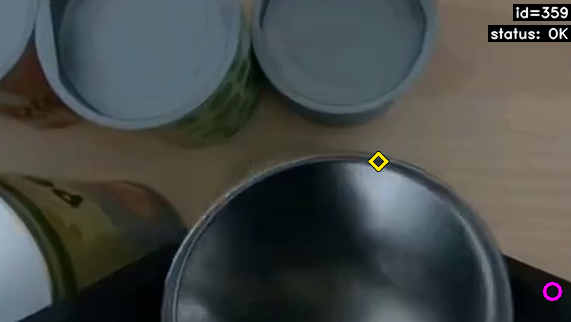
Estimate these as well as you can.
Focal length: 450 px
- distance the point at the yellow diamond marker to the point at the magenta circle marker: 3.9 centimetres.
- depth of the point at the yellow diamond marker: 8.6 centimetres.
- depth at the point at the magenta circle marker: 7.7 centimetres.
